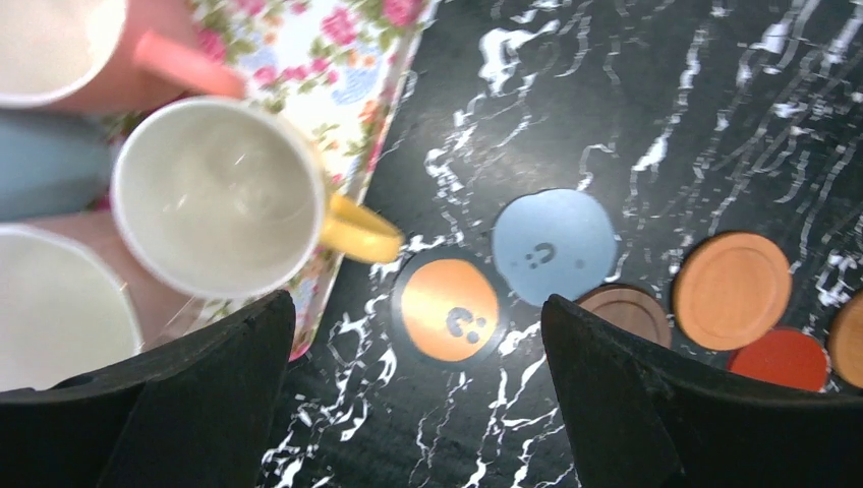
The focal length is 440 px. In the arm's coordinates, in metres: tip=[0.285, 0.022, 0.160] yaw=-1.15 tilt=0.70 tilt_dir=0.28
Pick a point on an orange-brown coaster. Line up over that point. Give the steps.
Orange-brown coaster: at (732, 287)
Going straight down, the gripper lands at: (393, 234)
Error right in the image ≈ 0.247 m
Error up in the image ≈ -0.043 m
Image right, in the arm's axes = (cos(yaw), sin(yaw)) = (cos(-1.15), sin(-1.15)) = (0.408, -0.913)
Image up, in the arm's axes = (-sin(yaw), cos(yaw)) = (0.913, 0.408)
Move = error right × image right + error up × image up = 0.247 × (0.408, -0.913) + (-0.043) × (0.913, 0.408) = (0.062, -0.243) m
Target = tip + move = (0.285, 0.022) + (0.062, -0.243) = (0.347, -0.221) m
Distance to move = √(0.062² + (-0.243)²) = 0.251 m
Lined up before the move (within 0.02 m)? 0.251 ≥ 0.02, so no
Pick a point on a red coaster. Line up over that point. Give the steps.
Red coaster: at (783, 360)
Going straight down, the gripper lands at: (393, 234)
Error right in the image ≈ 0.304 m
Error up in the image ≈ -0.104 m
Image right, in the arm's axes = (cos(yaw), sin(yaw)) = (cos(-1.15), sin(-1.15)) = (0.408, -0.913)
Image up, in the arm's axes = (-sin(yaw), cos(yaw)) = (0.913, 0.408)
Move = error right × image right + error up × image up = 0.304 × (0.408, -0.913) + (-0.104) × (0.913, 0.408) = (0.029, -0.320) m
Target = tip + move = (0.285, 0.022) + (0.029, -0.320) = (0.314, -0.298) m
Distance to move = √(0.029² + (-0.320)²) = 0.321 m
Lined up before the move (within 0.02 m)? 0.321 ≥ 0.02, so no
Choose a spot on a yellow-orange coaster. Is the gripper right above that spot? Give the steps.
Yellow-orange coaster: at (451, 317)
Going straight down, the gripper lands at: (393, 234)
Error right in the image ≈ 0.040 m
Error up in the image ≈ -0.060 m
Image right, in the arm's axes = (cos(yaw), sin(yaw)) = (cos(-1.15), sin(-1.15)) = (0.408, -0.913)
Image up, in the arm's axes = (-sin(yaw), cos(yaw)) = (0.913, 0.408)
Move = error right × image right + error up × image up = 0.040 × (0.408, -0.913) + (-0.060) × (0.913, 0.408) = (-0.038, -0.061) m
Target = tip + move = (0.285, 0.022) + (-0.038, -0.061) = (0.247, -0.039) m
Distance to move = √((-0.038)² + (-0.061)²) = 0.072 m
Lined up (within 0.02 m)? 0.072 ≥ 0.02, so no
